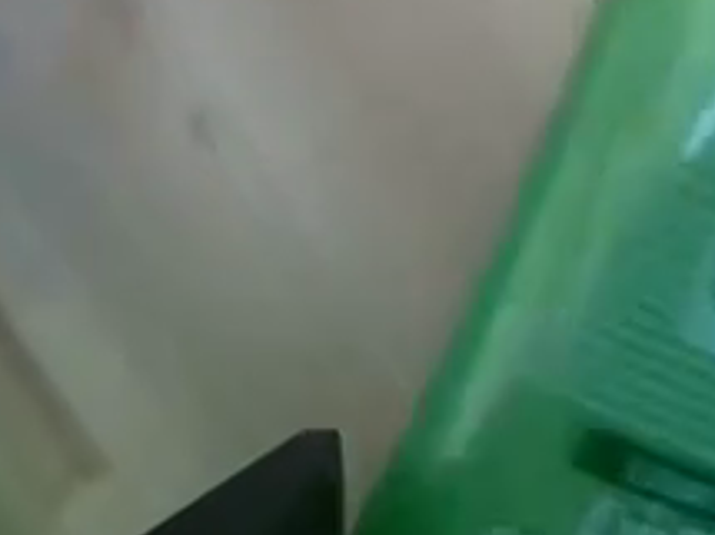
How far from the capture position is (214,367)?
0.138m

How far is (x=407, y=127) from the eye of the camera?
13.1 centimetres

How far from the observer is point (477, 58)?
0.423ft

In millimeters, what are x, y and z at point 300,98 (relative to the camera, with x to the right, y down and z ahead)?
(-7, -21, 135)

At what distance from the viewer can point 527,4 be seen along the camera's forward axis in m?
0.127

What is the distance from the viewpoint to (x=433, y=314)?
13.0 cm

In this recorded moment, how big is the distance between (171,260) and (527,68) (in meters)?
0.051

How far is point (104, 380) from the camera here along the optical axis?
0.466 feet

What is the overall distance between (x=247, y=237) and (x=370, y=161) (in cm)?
1.8

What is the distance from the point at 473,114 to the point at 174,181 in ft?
0.129

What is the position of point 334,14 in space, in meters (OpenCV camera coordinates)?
(-0.002, -0.031, 0.134)

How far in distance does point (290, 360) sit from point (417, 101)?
36 millimetres

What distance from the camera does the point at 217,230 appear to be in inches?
5.45

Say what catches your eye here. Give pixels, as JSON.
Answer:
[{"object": "green bottle", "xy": [683, 350]}]

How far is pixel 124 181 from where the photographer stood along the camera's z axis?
0.142 meters
